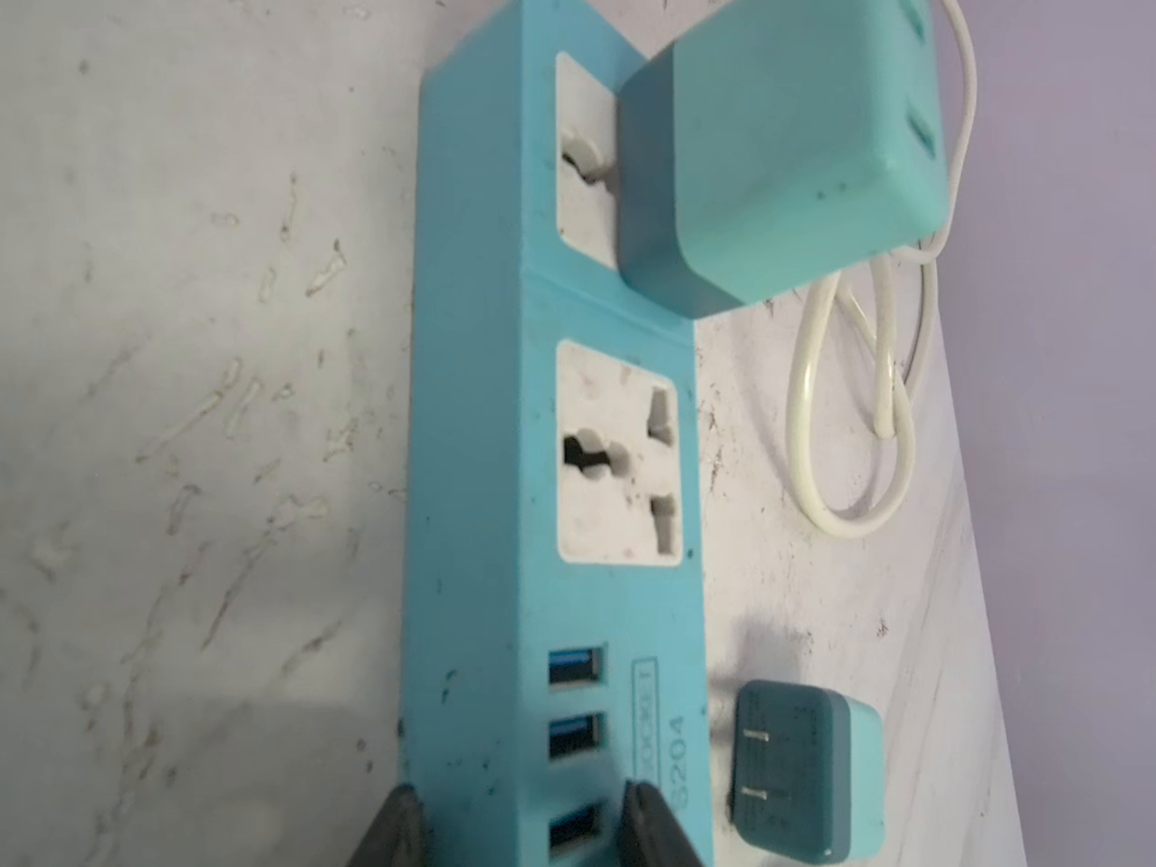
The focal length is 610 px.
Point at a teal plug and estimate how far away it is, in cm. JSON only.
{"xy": [809, 738], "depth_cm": 16.4}
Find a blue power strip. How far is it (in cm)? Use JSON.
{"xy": [550, 652], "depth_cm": 9.1}
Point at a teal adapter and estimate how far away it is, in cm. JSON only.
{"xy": [779, 119], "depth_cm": 9.0}
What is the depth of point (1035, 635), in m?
0.440
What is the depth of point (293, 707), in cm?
9.4
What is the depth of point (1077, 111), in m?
0.395
